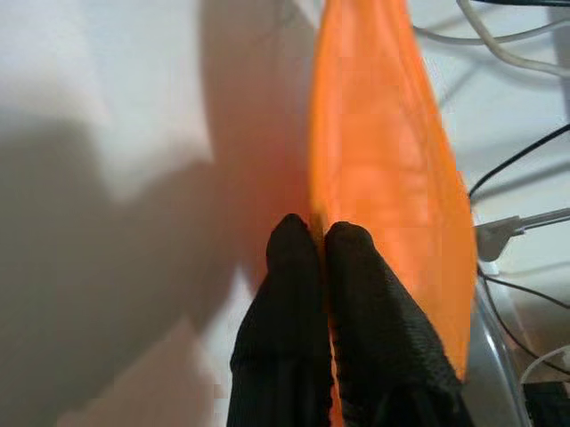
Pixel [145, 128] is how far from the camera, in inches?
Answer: 3.9 in
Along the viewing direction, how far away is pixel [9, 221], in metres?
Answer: 0.072 m
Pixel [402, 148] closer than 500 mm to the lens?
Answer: Yes
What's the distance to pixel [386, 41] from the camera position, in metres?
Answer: 0.182 m
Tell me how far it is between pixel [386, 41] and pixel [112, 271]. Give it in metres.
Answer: 0.169 m
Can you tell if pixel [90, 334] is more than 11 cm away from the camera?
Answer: No
